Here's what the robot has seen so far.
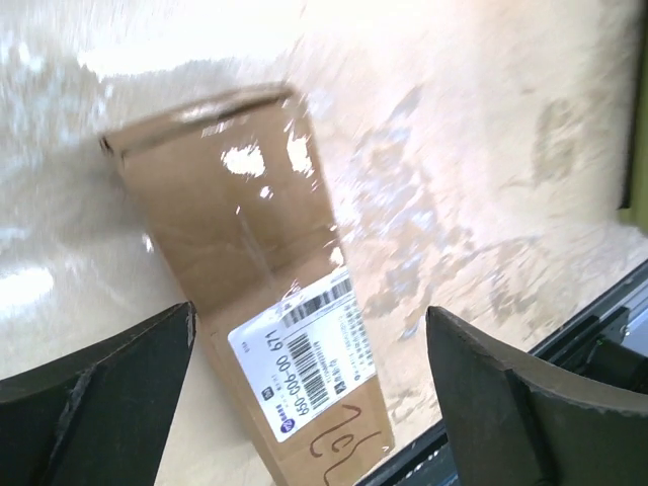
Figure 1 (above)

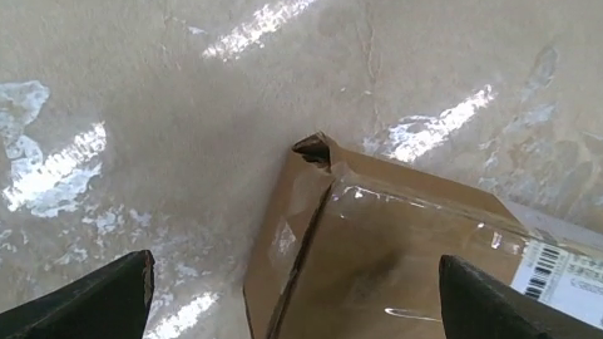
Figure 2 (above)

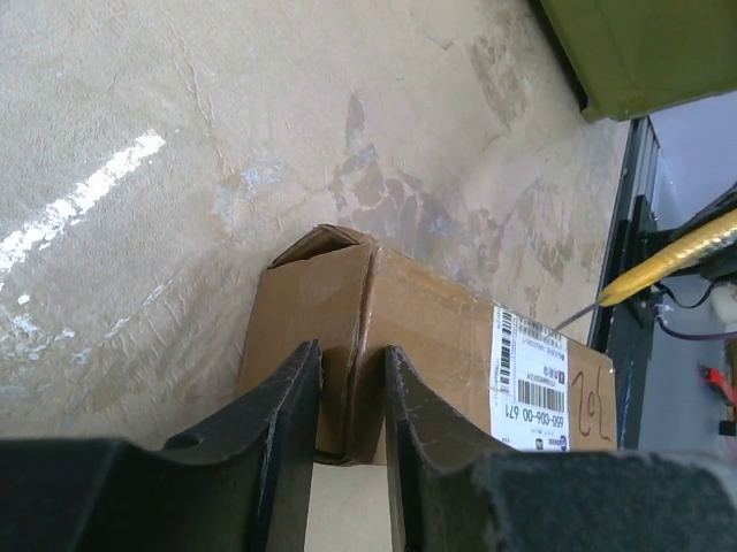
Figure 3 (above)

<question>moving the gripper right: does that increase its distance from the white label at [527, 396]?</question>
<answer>no</answer>
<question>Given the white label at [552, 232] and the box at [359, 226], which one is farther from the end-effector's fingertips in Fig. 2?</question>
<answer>the white label</answer>
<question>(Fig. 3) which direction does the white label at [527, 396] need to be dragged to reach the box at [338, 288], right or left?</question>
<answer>left</answer>
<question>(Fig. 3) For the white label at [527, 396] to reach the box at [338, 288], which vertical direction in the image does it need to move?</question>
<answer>up</answer>
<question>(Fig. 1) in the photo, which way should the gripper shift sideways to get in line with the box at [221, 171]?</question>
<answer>left</answer>
